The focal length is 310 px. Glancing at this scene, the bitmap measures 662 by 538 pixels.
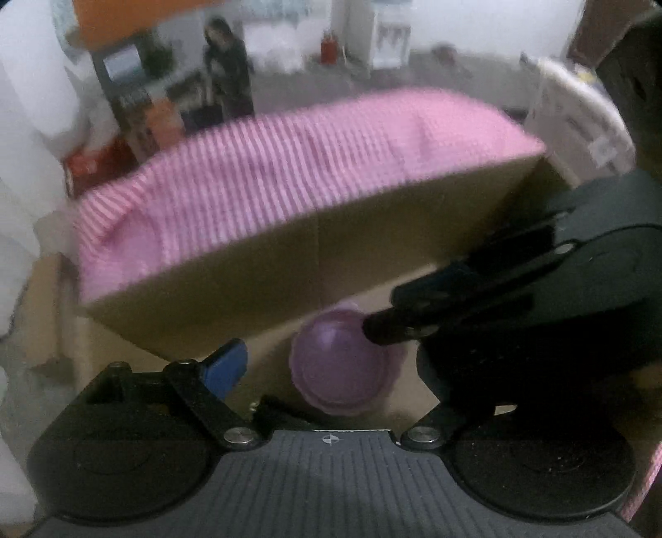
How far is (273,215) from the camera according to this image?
27.0cm

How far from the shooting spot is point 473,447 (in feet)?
0.176

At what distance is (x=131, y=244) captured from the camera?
9.75 inches

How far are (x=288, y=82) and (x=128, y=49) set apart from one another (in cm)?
82.1

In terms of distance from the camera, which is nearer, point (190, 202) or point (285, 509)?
point (285, 509)

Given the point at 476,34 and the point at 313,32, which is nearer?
the point at 313,32

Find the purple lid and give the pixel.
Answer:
(343, 368)

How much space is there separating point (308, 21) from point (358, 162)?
1450mm

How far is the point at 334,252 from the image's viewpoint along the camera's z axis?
0.178 m

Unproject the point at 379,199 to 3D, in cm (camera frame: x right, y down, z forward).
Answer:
(2.3, -3.7, 15.3)

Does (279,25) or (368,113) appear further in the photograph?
(279,25)

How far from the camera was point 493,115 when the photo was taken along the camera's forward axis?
380 mm

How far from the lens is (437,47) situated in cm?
149.8

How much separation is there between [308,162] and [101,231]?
217mm

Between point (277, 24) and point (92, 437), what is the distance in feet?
5.449

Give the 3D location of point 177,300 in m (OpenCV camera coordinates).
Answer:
(-0.080, 0.014, 0.145)

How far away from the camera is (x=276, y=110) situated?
1.084 meters

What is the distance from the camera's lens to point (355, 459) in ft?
0.180
